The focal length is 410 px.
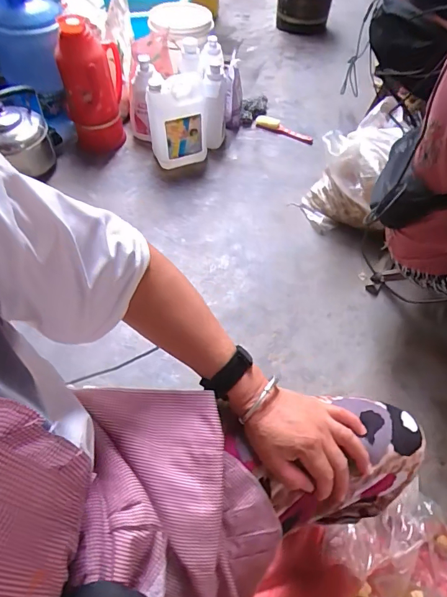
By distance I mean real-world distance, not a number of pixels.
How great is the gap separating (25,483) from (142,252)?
0.702ft

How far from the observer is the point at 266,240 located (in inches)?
48.01

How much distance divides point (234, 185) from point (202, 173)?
13.4 centimetres

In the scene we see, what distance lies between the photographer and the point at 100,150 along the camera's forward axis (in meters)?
1.48

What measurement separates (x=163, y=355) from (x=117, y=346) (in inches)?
4.57

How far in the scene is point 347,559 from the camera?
0.64 metres

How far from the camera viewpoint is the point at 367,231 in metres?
1.18

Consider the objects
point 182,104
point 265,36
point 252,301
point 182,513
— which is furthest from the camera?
point 265,36

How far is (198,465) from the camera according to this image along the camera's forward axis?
401 mm

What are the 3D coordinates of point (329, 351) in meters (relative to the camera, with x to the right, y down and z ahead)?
(0.263, 0.130, 1.016)

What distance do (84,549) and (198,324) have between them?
212 millimetres

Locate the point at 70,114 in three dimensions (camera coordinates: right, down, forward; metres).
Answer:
(-0.521, -0.627, 1.399)

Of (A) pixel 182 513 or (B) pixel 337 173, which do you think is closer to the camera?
(A) pixel 182 513

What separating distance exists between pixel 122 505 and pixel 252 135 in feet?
4.87

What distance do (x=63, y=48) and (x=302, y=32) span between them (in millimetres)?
1575

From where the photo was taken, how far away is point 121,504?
1.145 ft

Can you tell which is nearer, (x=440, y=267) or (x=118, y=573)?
(x=118, y=573)

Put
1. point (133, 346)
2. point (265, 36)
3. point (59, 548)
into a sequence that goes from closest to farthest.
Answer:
point (59, 548) < point (133, 346) < point (265, 36)

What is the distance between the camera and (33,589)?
10.11 inches

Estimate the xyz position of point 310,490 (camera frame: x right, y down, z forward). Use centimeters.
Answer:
(8.8, 19.6, 41.8)

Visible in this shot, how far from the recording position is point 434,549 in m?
0.73

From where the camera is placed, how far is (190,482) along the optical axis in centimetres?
39.4

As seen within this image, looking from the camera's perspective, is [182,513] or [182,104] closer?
[182,513]
